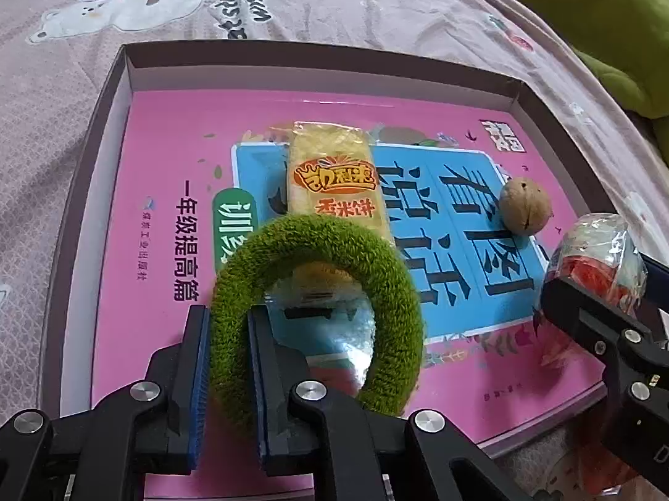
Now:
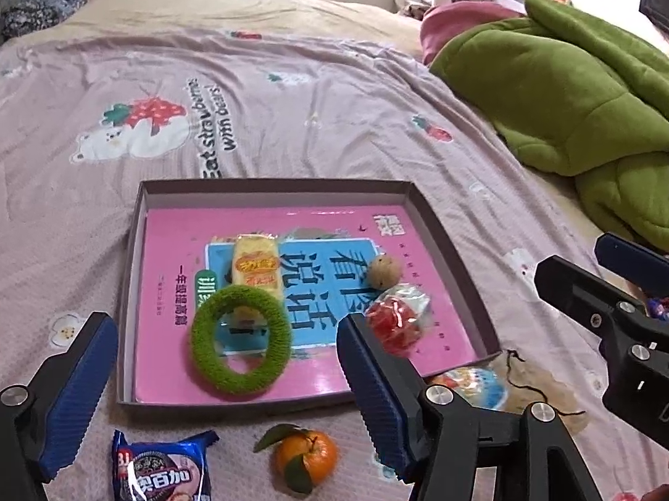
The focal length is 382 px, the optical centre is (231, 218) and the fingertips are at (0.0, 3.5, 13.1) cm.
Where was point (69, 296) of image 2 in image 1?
out of view
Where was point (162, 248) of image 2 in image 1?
[153, 151]
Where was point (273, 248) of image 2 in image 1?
[362, 147]
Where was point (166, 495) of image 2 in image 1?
out of view
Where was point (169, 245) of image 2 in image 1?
[166, 146]
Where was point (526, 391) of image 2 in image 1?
out of view
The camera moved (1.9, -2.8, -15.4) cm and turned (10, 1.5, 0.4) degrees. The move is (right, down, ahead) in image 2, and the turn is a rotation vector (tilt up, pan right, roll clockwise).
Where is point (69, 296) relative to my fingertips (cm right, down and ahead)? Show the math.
In image 1: out of view, so can't triangulate
Depth ≈ 29.5 cm
Right of the camera ≈ -13.5 cm
Down from the camera ≈ 6.5 cm
From the fingertips = (right, down, depth) - fingertips = (-13.5, 6.5, 29.5) - (0.0, 3.5, 13.1) = (-13.5, 3.0, 16.4) cm
Between the fingers? no
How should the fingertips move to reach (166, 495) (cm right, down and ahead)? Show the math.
In image 1: out of view, so can't triangulate
Depth ≈ 17.8 cm
Right of the camera ≈ -3.8 cm
Down from the camera ≈ 16.2 cm
From the fingertips = (right, down, depth) - fingertips = (-3.8, 16.2, 17.8) - (0.0, 3.5, 13.1) = (-3.8, 12.7, 4.7) cm
Between the fingers? no
